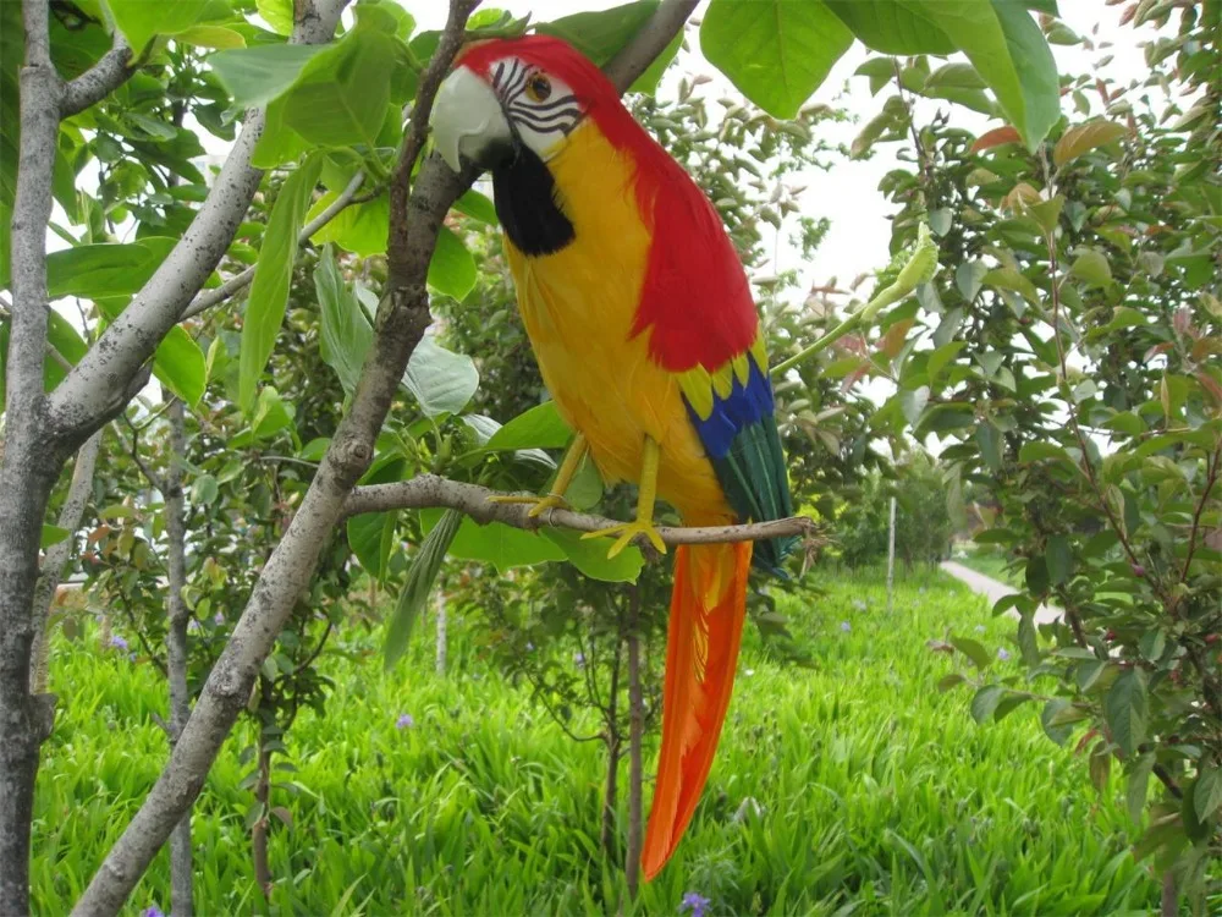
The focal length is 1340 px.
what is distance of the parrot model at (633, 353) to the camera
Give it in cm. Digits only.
77.0

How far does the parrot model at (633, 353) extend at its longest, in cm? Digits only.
48.0

